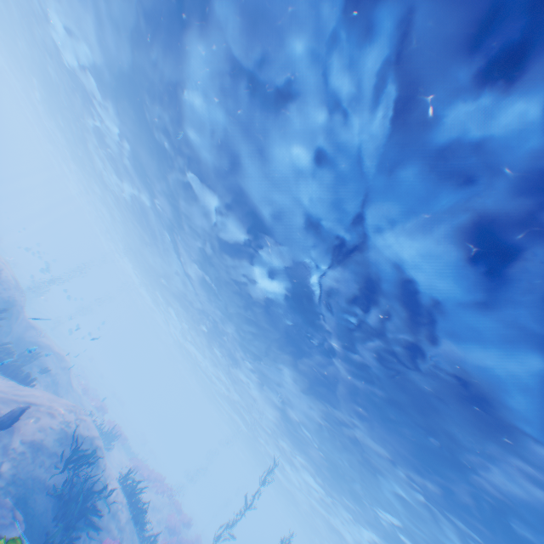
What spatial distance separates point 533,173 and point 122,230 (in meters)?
41.4

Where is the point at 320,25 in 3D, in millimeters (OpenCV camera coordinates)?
(1123, -5753, 6359)

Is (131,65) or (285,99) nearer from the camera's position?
(285,99)

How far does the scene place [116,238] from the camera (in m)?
44.7

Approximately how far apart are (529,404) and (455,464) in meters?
4.99

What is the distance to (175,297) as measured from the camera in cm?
3281

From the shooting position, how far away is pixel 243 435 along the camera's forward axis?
46.1 m

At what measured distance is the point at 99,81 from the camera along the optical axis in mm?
17812

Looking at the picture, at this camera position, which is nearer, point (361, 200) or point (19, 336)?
point (361, 200)

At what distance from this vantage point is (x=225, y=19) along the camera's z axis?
324 inches

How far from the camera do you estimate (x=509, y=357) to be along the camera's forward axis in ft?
22.3

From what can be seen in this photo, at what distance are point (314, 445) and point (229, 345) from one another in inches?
421

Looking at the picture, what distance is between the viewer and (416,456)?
38.7ft

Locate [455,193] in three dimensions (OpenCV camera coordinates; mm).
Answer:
(4020, -1725, 5969)

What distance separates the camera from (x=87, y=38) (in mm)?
16031

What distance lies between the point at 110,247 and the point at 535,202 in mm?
64532

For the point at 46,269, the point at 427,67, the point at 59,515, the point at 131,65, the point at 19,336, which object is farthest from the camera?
the point at 46,269

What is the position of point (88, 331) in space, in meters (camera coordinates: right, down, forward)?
(-47.73, 15.39, 70.88)

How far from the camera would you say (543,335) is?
6023 millimetres

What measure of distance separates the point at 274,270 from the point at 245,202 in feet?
11.3

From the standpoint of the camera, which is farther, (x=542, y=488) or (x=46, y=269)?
(x=46, y=269)

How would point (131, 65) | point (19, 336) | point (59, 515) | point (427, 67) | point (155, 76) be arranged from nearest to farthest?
point (427, 67), point (59, 515), point (155, 76), point (131, 65), point (19, 336)

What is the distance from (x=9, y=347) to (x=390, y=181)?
17.5 meters
